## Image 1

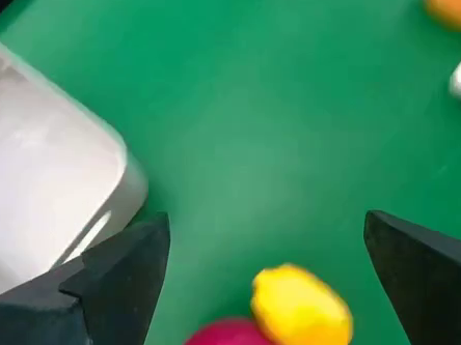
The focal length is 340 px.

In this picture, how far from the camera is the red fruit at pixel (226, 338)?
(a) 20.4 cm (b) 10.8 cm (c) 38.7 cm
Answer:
(a) 20.4 cm
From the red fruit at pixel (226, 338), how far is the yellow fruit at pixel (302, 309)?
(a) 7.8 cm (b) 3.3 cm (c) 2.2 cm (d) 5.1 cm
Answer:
(d) 5.1 cm
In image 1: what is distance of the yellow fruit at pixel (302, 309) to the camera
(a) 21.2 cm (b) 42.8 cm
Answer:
(a) 21.2 cm
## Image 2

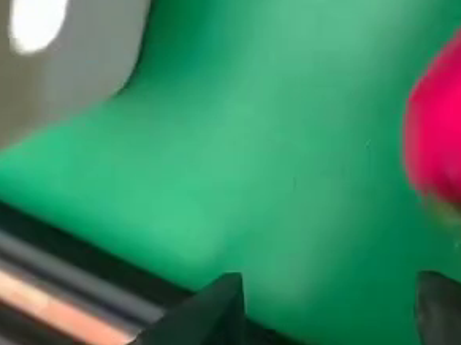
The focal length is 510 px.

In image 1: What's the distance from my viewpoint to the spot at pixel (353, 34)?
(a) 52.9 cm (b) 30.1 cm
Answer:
(b) 30.1 cm
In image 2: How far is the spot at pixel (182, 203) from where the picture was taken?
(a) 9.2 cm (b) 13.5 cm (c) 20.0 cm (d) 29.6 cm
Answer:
(c) 20.0 cm
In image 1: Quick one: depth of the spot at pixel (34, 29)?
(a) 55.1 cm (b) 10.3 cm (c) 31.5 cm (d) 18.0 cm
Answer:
(c) 31.5 cm
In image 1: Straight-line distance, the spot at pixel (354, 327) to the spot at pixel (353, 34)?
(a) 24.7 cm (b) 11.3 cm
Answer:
(a) 24.7 cm
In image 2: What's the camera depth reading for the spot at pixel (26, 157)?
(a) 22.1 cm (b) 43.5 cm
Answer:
(a) 22.1 cm
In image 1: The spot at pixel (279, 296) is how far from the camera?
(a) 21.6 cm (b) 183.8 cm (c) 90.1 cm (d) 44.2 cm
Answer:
(a) 21.6 cm
